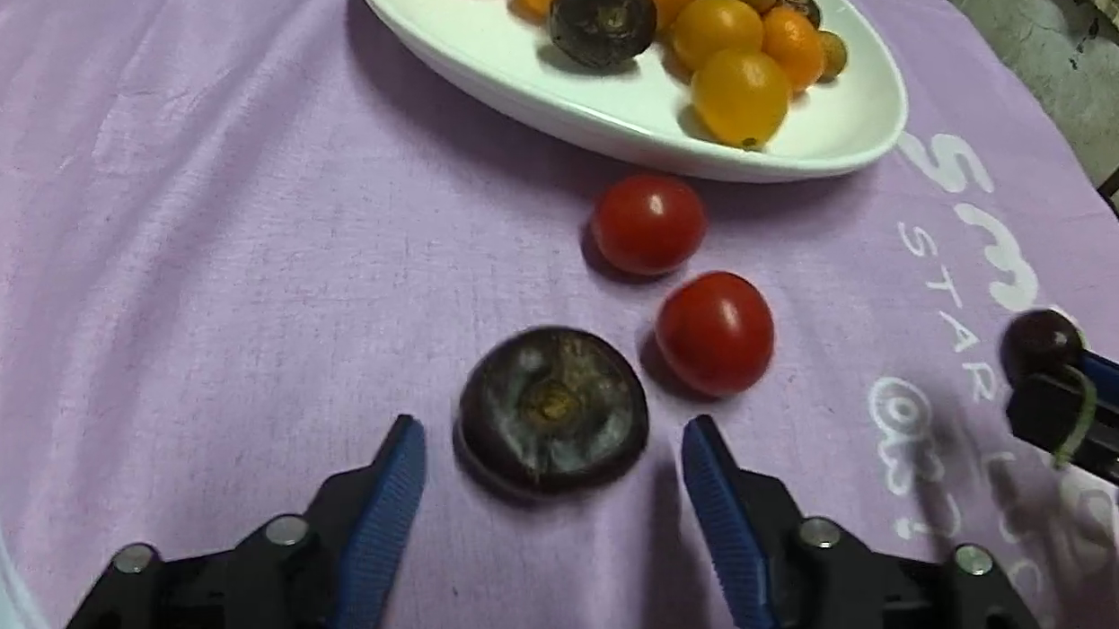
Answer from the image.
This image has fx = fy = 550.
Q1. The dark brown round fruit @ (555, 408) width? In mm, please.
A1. about 43 millimeters

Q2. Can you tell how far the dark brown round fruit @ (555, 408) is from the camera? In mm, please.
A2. about 114 millimeters

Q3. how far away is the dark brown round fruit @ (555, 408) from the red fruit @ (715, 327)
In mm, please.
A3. about 43 millimeters

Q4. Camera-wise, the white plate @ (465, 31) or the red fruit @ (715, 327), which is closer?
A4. the red fruit

